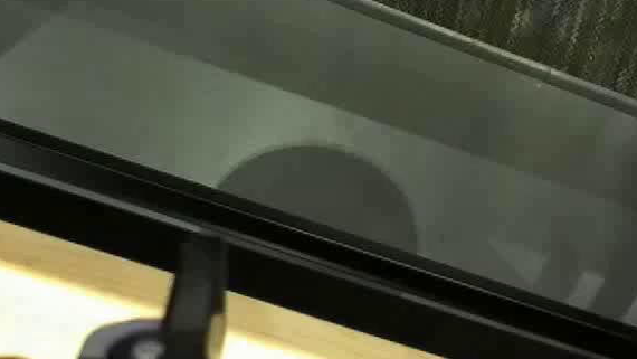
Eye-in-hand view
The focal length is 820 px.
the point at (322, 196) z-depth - 143 centimetres
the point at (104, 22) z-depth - 134 centimetres
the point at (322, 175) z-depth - 141 centimetres
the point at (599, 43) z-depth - 131 centimetres
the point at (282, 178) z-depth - 142 centimetres
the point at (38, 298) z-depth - 37 centimetres
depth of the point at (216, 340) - 14 centimetres
